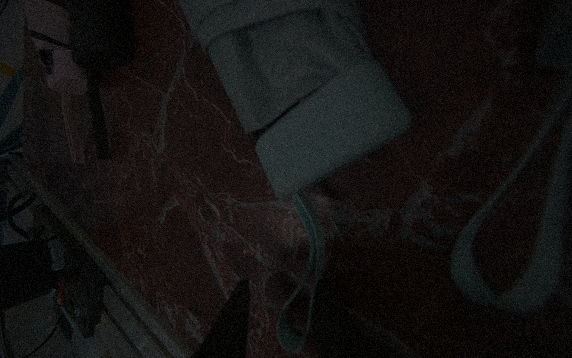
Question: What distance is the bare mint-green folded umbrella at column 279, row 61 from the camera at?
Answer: 7.0cm

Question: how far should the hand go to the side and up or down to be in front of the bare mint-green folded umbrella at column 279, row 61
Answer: Left by 0.2cm and up by 9.0cm

